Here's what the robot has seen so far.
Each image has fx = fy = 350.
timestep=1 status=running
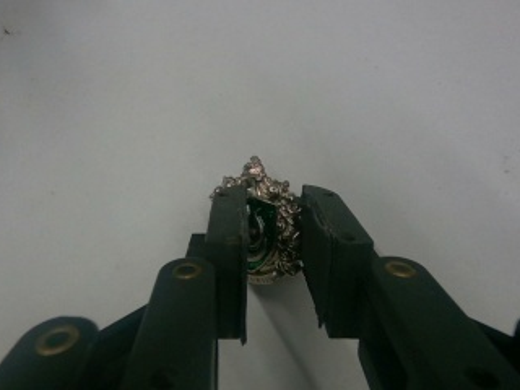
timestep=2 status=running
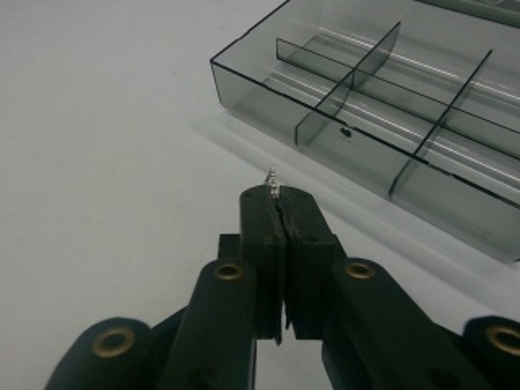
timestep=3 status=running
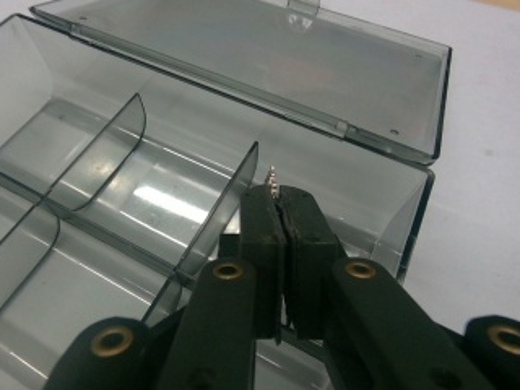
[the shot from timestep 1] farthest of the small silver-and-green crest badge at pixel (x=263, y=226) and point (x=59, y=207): Point (x=59, y=207).
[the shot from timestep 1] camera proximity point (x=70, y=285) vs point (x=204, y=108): Point (x=70, y=285).
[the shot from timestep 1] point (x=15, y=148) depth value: 14 centimeters.
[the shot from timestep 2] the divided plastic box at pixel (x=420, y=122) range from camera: 22 centimeters.
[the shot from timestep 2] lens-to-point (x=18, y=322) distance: 17 centimeters.
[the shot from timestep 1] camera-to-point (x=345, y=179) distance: 13 centimeters.
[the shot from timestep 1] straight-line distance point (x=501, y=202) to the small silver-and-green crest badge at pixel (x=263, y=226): 9 centimeters.
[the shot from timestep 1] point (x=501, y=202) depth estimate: 12 centimeters.
